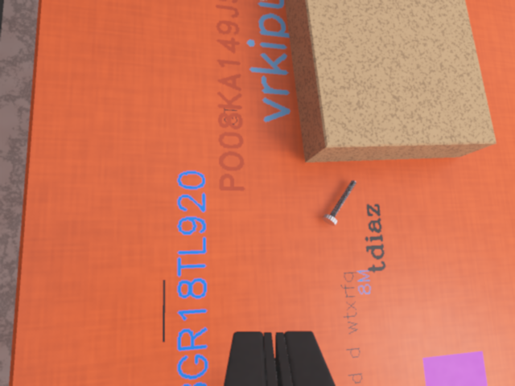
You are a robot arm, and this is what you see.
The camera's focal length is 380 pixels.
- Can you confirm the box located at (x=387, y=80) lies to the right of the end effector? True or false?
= True.
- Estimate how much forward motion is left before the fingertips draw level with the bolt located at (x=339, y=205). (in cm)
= 10.4
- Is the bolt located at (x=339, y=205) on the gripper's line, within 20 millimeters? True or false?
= False.
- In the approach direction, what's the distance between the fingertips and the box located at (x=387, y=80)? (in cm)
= 11.1
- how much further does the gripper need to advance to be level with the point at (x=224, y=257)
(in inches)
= 3.4
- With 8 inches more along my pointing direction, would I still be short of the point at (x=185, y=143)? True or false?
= False.
